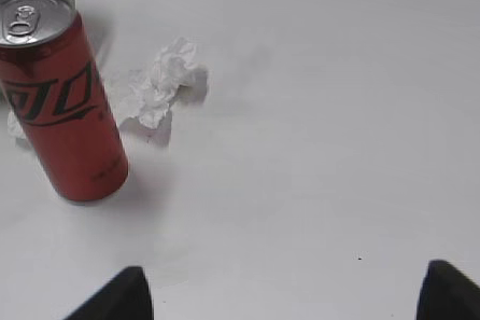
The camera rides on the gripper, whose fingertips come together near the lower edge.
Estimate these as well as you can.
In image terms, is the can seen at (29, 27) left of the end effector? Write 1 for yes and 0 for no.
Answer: 1
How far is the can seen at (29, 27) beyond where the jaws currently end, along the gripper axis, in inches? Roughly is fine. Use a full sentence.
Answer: The approach depth from the fingertips to the can seen at (29, 27) is about 8 inches.
